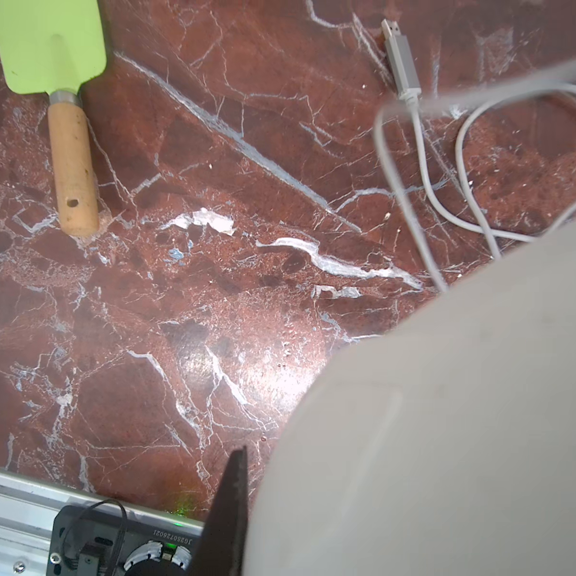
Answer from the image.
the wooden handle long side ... 8 cm
